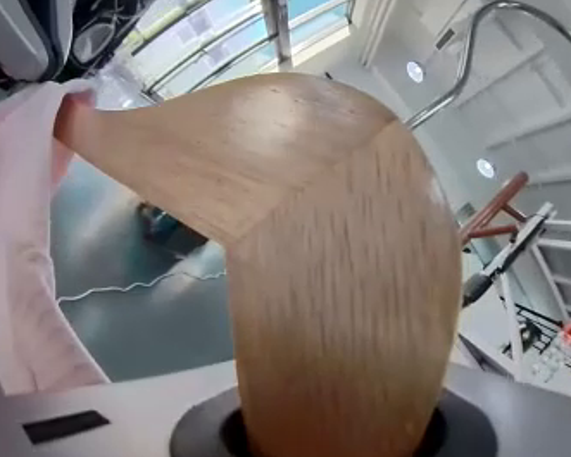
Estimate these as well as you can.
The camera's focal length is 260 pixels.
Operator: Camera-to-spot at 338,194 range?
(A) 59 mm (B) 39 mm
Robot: (A)
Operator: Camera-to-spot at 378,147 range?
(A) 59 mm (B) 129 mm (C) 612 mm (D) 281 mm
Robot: (A)
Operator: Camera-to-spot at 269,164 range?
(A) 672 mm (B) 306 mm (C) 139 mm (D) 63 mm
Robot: (D)
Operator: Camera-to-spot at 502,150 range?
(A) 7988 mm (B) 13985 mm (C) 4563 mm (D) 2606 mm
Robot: (C)
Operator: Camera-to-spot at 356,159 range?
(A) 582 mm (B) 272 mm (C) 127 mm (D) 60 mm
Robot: (D)
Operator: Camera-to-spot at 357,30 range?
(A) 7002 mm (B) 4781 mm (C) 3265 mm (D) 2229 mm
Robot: (B)
